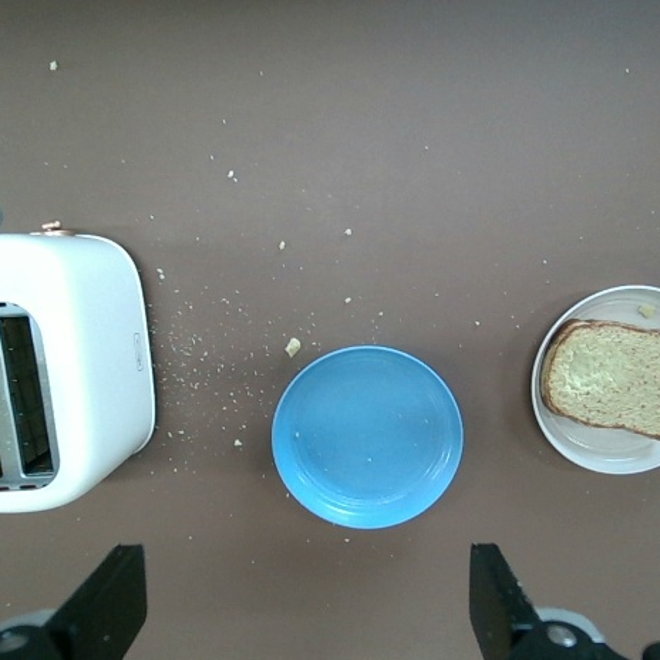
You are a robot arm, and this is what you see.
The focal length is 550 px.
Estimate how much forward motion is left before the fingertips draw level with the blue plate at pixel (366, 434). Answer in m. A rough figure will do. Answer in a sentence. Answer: Along the gripper's pointing direction, the blue plate at pixel (366, 434) lies ahead of the fingertips by 0.42 metres.
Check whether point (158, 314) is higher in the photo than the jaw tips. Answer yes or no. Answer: Yes.
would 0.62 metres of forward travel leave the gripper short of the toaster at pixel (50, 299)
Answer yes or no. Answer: no
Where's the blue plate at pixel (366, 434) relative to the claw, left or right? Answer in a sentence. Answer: Relative to the gripper, the blue plate at pixel (366, 434) is on the right.
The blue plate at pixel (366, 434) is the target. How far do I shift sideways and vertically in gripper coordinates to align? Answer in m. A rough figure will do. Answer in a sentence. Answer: In the gripper's own frame, pointing the fingers straight at the blue plate at pixel (366, 434) calls for a shift of 0.03 metres right and 0.07 metres down.
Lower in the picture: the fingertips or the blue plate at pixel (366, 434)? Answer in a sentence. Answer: The fingertips are lower in the picture.
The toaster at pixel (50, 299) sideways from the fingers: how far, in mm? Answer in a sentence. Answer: To line the gripper up with the toaster at pixel (50, 299), it needs to move 211 millimetres left.
